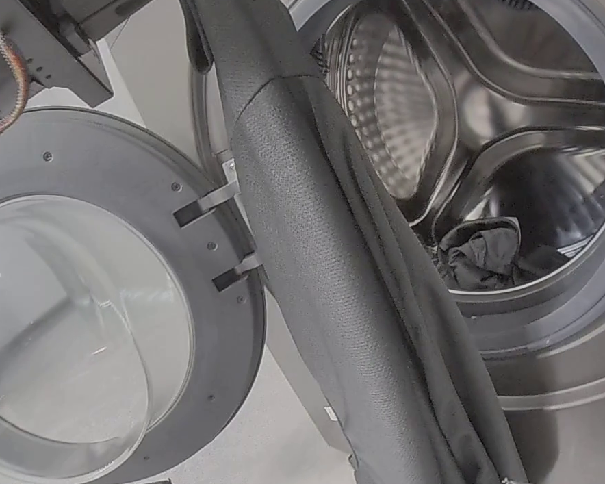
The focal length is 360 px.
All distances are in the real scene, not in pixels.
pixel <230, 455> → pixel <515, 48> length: 81 centimetres
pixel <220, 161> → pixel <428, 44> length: 32 centimetres
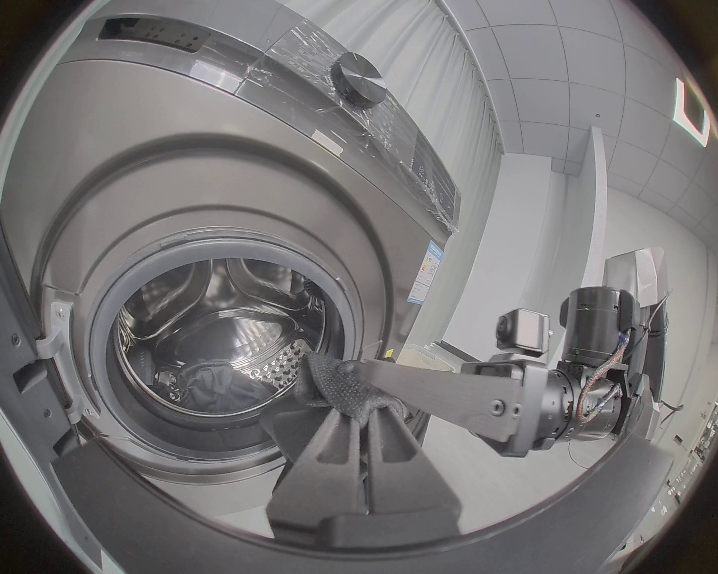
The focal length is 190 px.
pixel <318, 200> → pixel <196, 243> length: 11 centimetres
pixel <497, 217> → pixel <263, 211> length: 284 centimetres
